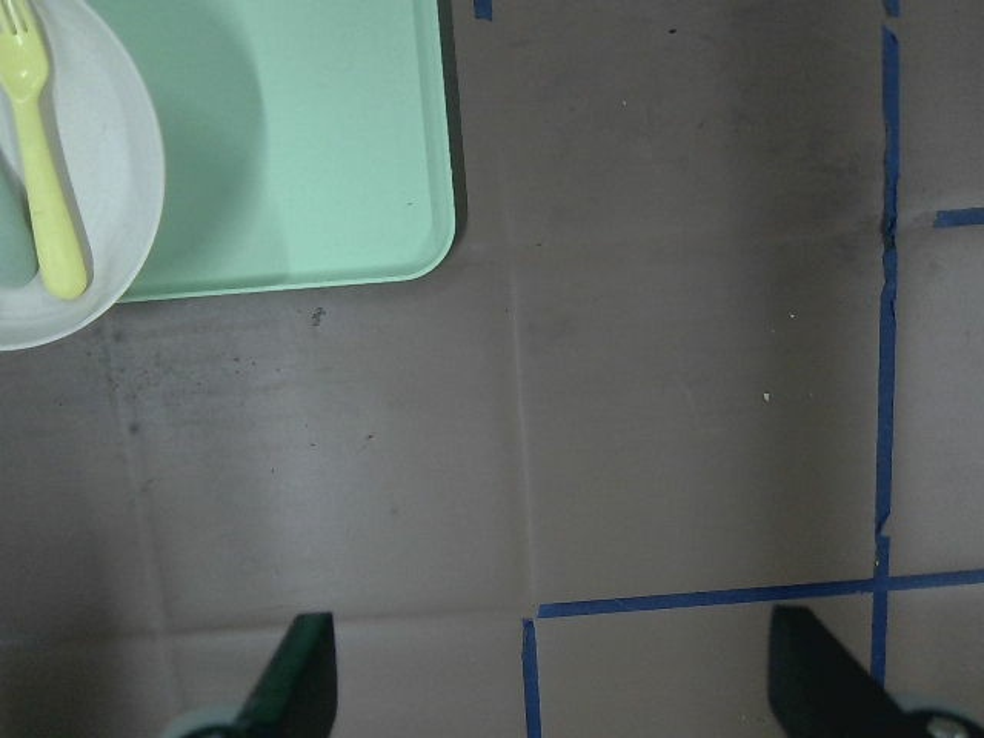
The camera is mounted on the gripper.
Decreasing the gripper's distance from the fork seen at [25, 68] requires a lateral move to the left.
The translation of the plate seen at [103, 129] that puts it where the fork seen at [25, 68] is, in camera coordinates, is 1.0 inches left, 0.9 inches up and 1.2 inches back.
